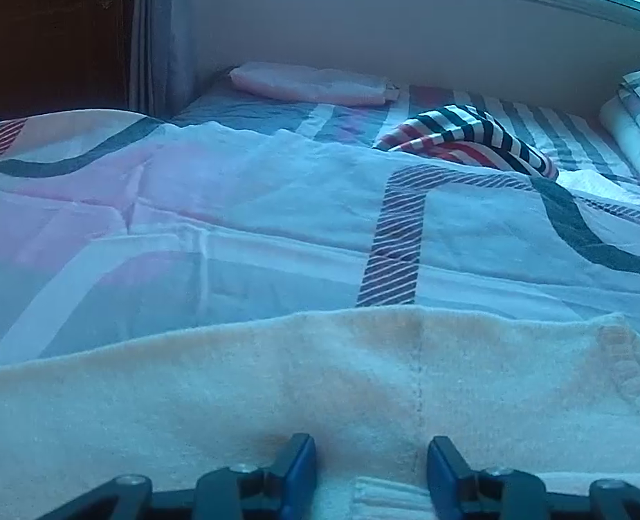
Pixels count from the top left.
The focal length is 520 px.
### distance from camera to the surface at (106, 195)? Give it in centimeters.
~30.4 centimeters

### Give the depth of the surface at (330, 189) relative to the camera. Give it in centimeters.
~32.7 centimeters

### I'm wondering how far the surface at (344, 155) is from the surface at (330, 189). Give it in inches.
~2.4 inches

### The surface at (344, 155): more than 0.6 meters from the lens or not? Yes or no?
no

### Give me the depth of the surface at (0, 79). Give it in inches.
~79.1 inches

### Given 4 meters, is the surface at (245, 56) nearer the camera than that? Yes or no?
yes

